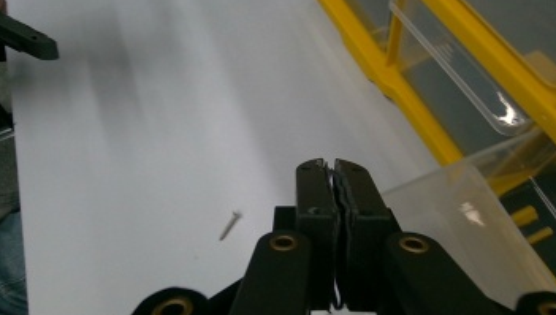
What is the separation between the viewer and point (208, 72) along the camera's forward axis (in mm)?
344

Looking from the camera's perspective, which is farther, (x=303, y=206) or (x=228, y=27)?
(x=228, y=27)

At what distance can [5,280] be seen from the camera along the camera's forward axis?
1.174 feet

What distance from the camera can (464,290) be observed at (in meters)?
0.054

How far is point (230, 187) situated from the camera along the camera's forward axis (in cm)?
28.3

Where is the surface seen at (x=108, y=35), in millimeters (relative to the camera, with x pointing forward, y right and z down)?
(393, -189, -136)

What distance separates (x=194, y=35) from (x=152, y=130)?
0.386 feet

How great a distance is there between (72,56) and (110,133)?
0.125 metres

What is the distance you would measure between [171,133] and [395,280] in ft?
0.934

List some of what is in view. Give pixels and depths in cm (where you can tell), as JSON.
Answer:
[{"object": "clear drawer", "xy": [464, 216]}, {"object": "screw", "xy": [230, 225], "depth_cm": 26.9}]

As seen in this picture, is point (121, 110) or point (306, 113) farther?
point (121, 110)

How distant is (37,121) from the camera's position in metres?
0.352

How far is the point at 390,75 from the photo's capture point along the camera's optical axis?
0.902 feet

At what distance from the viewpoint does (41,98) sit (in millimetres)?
365

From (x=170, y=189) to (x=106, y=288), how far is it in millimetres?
87

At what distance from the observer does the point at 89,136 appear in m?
0.332

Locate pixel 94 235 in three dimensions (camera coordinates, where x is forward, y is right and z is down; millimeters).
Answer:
(285, -149, 63)

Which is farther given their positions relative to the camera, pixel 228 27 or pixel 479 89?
pixel 228 27
